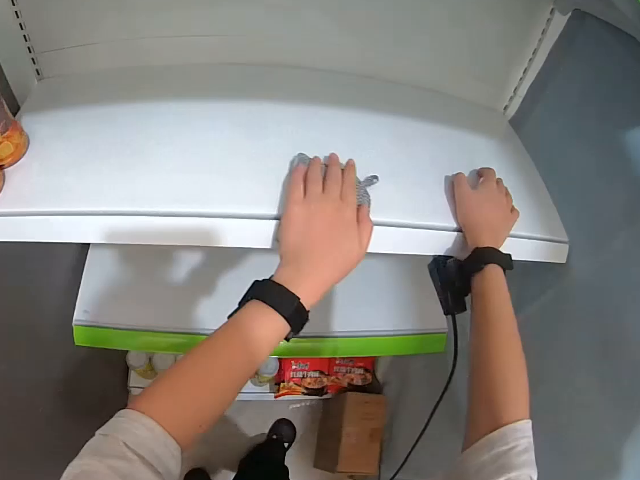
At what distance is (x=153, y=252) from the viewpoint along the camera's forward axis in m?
0.725

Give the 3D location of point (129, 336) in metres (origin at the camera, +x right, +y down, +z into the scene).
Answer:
(-0.398, 0.211, 0.654)

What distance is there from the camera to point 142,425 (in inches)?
8.73

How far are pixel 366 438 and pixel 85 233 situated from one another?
43.30 inches

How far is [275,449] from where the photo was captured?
1.207m

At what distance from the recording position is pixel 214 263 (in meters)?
0.761

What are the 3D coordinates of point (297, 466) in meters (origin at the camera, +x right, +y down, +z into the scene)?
(-0.025, 0.877, 1.183)

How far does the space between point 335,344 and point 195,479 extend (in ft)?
3.177

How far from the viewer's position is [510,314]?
31.3cm

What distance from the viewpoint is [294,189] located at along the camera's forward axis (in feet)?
1.163

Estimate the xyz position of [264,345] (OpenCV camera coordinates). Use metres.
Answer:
(-0.045, 0.090, 0.291)

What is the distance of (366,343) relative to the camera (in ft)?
2.566

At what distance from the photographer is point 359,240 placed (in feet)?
1.152

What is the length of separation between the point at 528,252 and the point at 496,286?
0.298 meters

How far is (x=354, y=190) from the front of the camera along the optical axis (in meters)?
0.378
